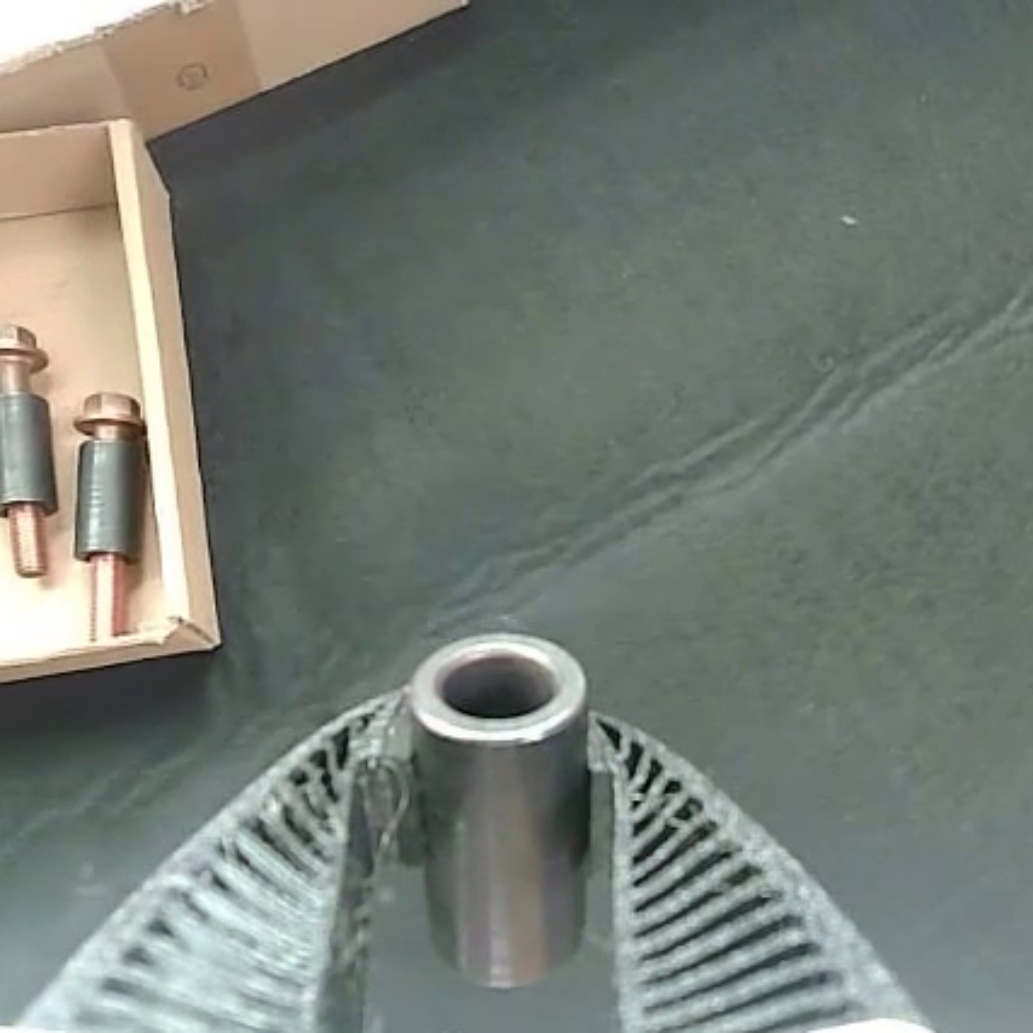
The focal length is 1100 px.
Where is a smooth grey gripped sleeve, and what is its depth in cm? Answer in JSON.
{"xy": [499, 862], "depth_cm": 12.0}
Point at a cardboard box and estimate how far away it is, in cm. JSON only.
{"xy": [156, 313], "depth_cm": 30.9}
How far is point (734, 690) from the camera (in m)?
0.325
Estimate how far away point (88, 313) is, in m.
0.344
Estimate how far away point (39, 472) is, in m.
0.321
